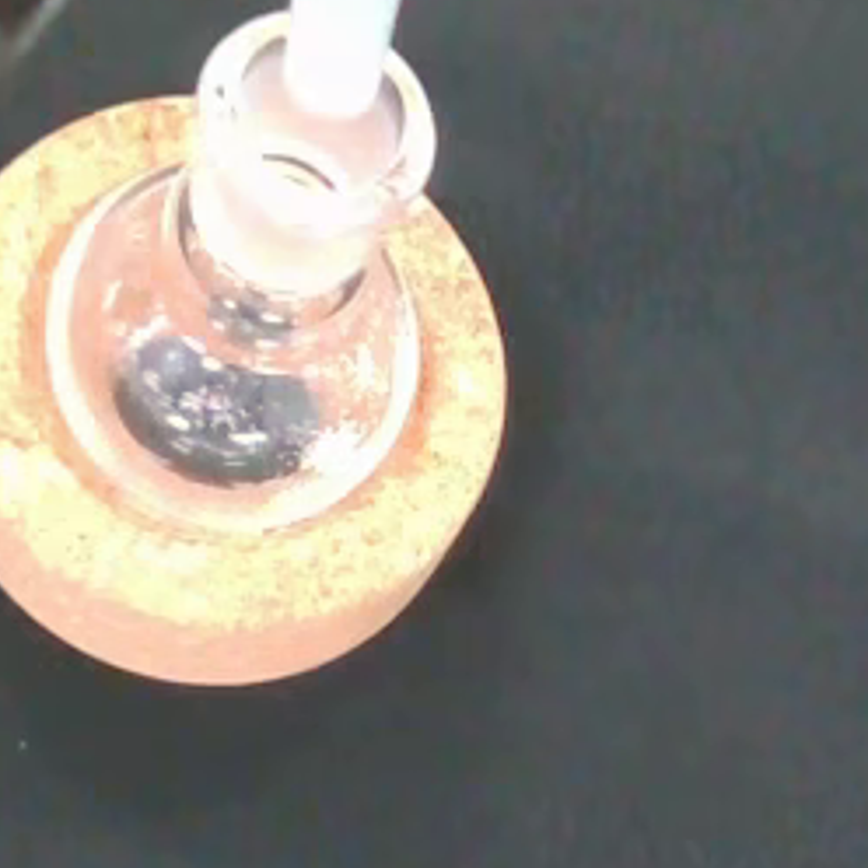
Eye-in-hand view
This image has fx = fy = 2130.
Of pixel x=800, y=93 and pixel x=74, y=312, pixel x=800, y=93 is lower.
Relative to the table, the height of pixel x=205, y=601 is 0.029 metres.
